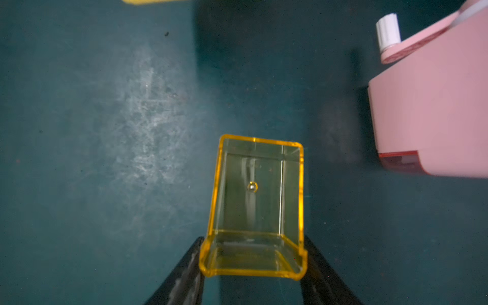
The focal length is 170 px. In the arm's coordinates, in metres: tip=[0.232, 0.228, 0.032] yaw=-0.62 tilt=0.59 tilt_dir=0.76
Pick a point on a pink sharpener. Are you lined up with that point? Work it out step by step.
Pink sharpener: pixel (435, 105)
Going straight down, the gripper lands at: (244, 233)
Offset right in the image ≈ 0.094 m
Offset up in the image ≈ 0.071 m
Image right, in the arm's axes = (cos(yaw), sin(yaw)) = (cos(-0.62), sin(-0.62)) = (0.814, -0.581)
Image up, in the arm's axes = (-sin(yaw), cos(yaw)) = (0.581, 0.814)
Move = offset right * image right + offset up * image up = 0.094 * (0.814, -0.581) + 0.071 * (0.581, 0.814) = (0.118, 0.003) m
New position = tip + move = (0.232, 0.228) + (0.118, 0.003) = (0.350, 0.231) m
Distance to move = sqrt(0.118^2 + 0.003^2) = 0.118 m
Lined up (within 0.02 m)? 0.118 >= 0.02, so no
